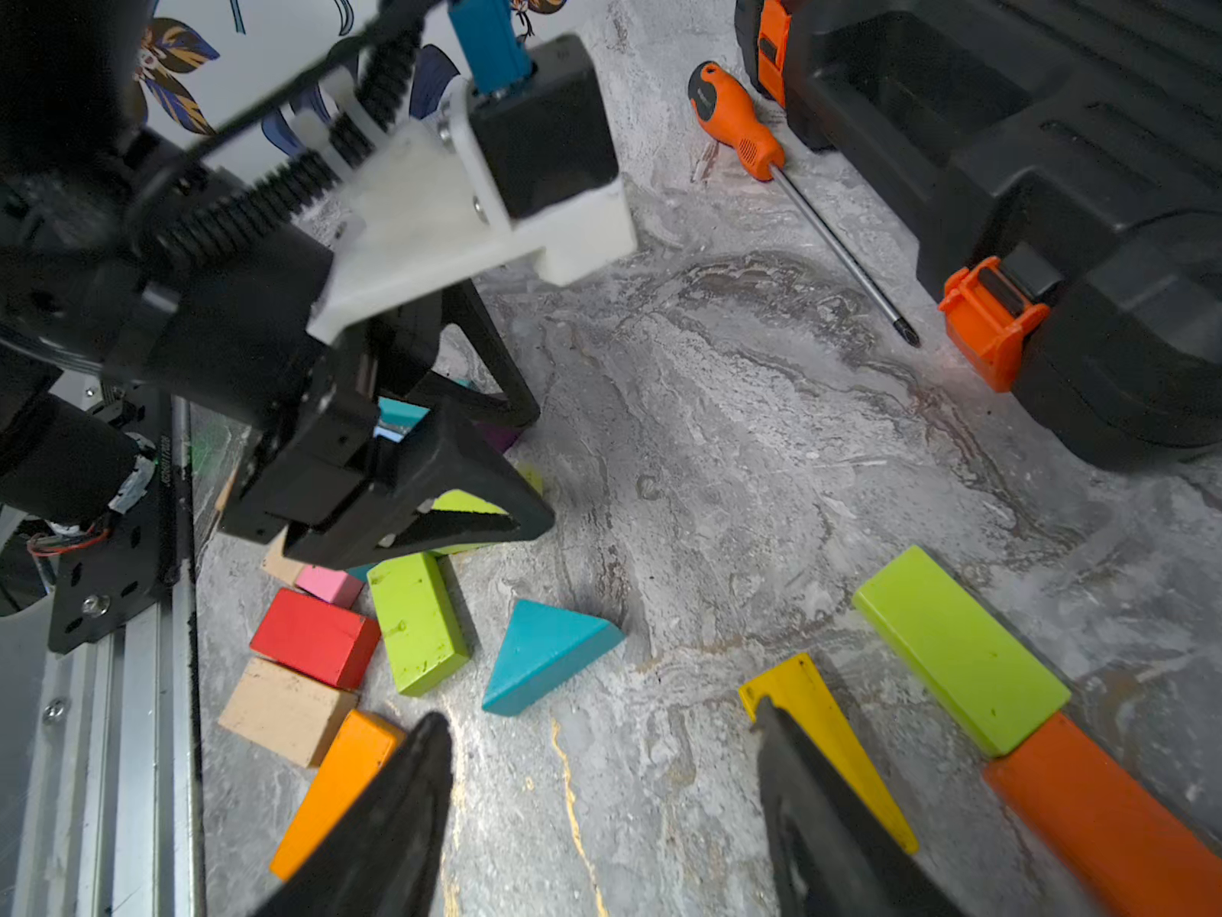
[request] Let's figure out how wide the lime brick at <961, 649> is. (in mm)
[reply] approximately 33 millimetres
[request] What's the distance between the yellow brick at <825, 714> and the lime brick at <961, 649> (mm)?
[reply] approximately 51 millimetres
